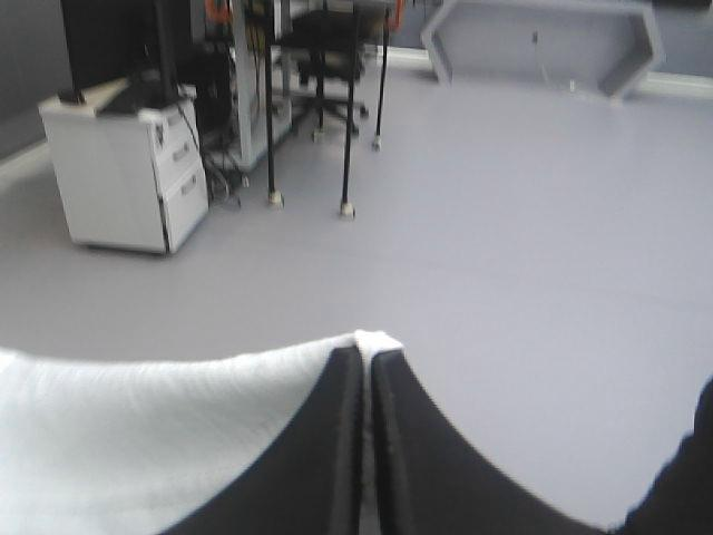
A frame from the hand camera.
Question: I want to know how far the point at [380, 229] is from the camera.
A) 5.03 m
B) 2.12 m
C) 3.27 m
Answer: B

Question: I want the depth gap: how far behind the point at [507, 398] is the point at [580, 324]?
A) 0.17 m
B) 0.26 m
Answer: B

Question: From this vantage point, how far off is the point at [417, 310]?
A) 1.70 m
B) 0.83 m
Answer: A

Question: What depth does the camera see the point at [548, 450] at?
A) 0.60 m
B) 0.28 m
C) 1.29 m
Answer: C

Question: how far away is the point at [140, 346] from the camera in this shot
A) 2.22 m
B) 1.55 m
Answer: B

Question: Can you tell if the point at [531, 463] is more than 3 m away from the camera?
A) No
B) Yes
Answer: A

